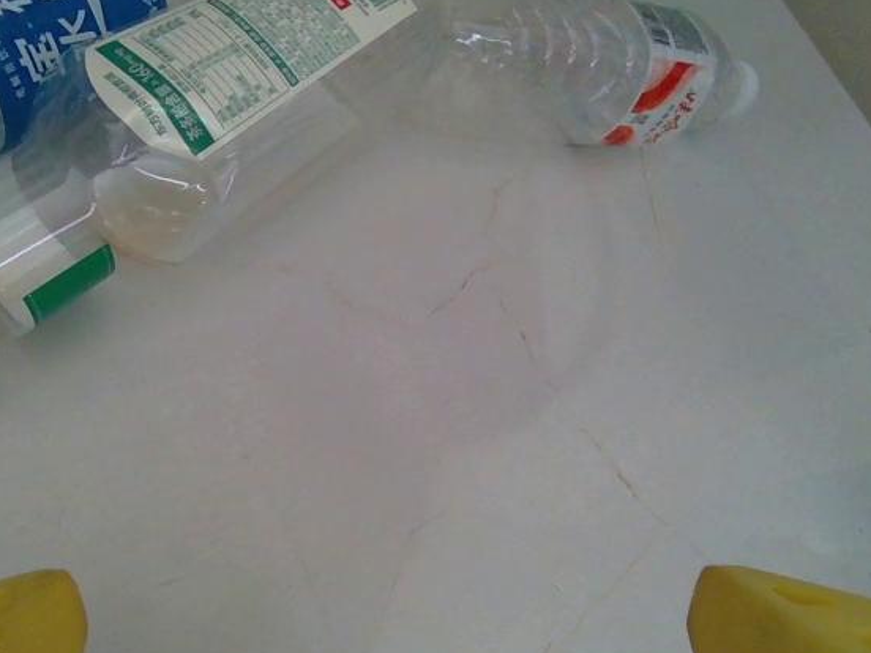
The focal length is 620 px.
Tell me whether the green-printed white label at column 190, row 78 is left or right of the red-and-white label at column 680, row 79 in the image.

left

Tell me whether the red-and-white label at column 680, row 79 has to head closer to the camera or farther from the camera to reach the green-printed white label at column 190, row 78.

closer

